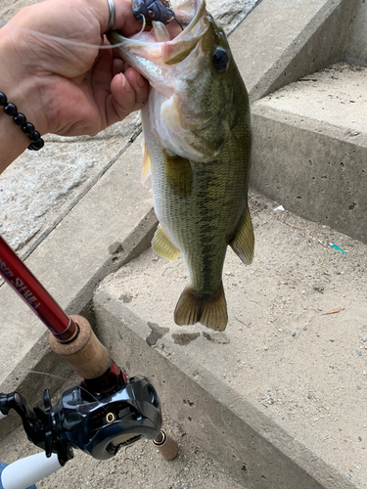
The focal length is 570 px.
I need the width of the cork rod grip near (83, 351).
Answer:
approx. 1 inch
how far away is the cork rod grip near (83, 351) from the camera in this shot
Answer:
approx. 16 inches
